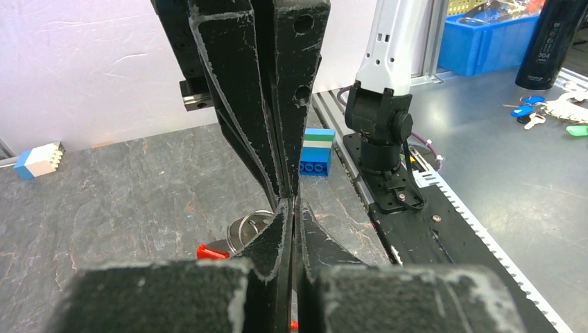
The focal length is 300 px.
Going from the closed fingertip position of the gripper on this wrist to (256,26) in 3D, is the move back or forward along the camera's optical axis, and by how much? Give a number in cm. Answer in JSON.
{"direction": "back", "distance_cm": 3.8}

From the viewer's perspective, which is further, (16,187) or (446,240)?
(16,187)

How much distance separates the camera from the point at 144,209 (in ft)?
1.626

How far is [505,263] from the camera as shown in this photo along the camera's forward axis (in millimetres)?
355

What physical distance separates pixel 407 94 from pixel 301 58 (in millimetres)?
319

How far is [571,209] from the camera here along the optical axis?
40.1 cm

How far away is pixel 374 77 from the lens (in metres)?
0.389

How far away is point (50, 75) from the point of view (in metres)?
0.603

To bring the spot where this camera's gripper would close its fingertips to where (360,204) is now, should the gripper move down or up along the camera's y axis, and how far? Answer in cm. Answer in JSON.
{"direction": "down", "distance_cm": 3.7}

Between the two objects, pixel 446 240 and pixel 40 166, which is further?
pixel 40 166

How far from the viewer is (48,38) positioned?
0.564 metres

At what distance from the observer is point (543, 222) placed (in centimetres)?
39.1

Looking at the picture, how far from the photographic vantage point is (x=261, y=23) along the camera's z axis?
110 millimetres

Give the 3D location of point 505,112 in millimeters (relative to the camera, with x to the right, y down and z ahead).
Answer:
(410, -109, 591)

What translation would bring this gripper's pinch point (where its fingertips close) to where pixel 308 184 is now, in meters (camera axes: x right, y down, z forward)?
(0.018, 0.010, 0.347)

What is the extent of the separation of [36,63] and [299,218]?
2.407ft

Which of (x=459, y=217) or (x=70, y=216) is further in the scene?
(x=70, y=216)

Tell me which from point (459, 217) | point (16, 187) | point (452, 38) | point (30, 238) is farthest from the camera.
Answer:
point (452, 38)

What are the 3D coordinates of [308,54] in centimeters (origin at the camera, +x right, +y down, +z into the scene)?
(0.4, -4.5, 12.0)

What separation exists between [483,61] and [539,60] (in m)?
0.112

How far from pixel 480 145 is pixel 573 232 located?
0.194m

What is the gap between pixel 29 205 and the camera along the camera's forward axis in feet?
1.751

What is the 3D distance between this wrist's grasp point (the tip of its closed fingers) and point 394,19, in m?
0.305

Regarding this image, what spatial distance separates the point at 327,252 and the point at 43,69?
2.493 ft

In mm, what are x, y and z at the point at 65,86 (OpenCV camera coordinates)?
(-487, -169, 620)

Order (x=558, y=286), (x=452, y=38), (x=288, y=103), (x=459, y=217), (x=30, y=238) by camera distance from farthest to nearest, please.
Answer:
(x=452, y=38), (x=30, y=238), (x=459, y=217), (x=558, y=286), (x=288, y=103)

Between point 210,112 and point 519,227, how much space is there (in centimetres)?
63.4
